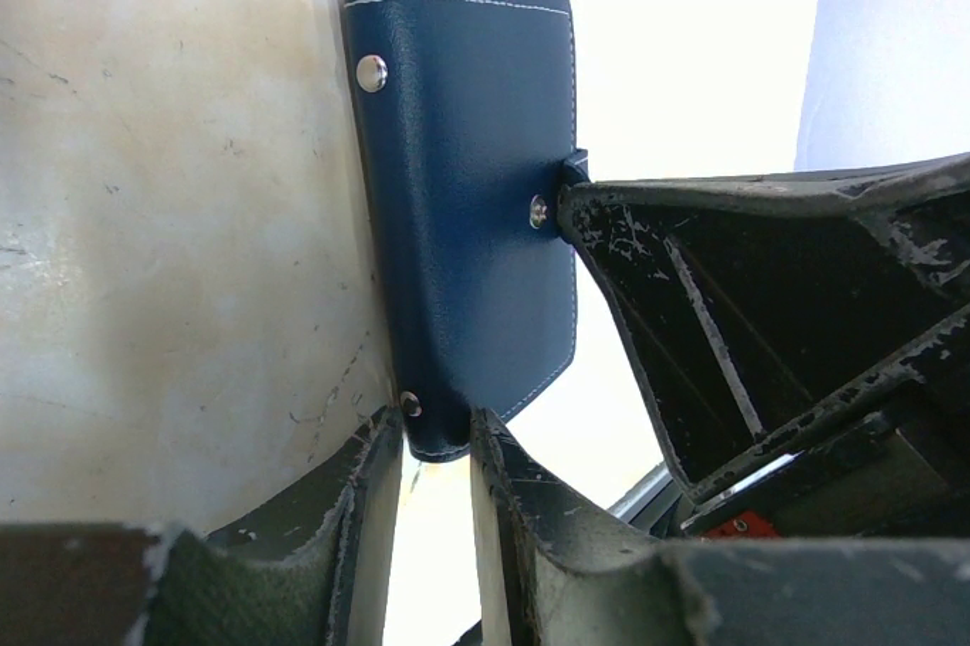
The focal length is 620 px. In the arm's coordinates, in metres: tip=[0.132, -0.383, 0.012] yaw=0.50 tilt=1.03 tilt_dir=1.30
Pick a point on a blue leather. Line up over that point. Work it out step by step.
Blue leather: at (465, 124)
Spot straight below the gripper: (427, 420)
Error right in the picture ≈ 0.004 m
Error up in the picture ≈ 0.068 m
Picture right, in the arm's axes = (cos(yaw), sin(yaw)) = (cos(0.50), sin(0.50)) = (0.878, 0.479)
Picture up, in the arm's axes = (-sin(yaw), cos(yaw)) = (-0.479, 0.878)
Move = error right × picture right + error up × picture up = 0.004 × (0.878, 0.479) + 0.068 × (-0.479, 0.878) = (-0.029, 0.062) m
Goal = tip + move = (0.132, -0.383) + (-0.029, 0.062) = (0.103, -0.321) m
Length of the move = √((-0.029)² + 0.062²) = 0.068 m
Already lined up (within 0.02 m)? 0.068 ≥ 0.02, so no
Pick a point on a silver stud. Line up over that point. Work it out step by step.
Silver stud: at (374, 70)
Spot straight below the gripper: (427, 420)
Error right in the picture ≈ -0.019 m
Error up in the picture ≈ 0.076 m
Picture right, in the arm's axes = (cos(yaw), sin(yaw)) = (cos(0.50), sin(0.50)) = (0.878, 0.479)
Picture up, in the arm's axes = (-sin(yaw), cos(yaw)) = (-0.479, 0.878)
Move = error right × picture right + error up × picture up = -0.019 × (0.878, 0.479) + 0.076 × (-0.479, 0.878) = (-0.053, 0.058) m
Goal = tip + move = (0.132, -0.383) + (-0.053, 0.058) = (0.079, -0.325) m
Length of the move = √((-0.053)² + 0.058²) = 0.079 m
Already lined up (within 0.02 m)? 0.079 ≥ 0.02, so no
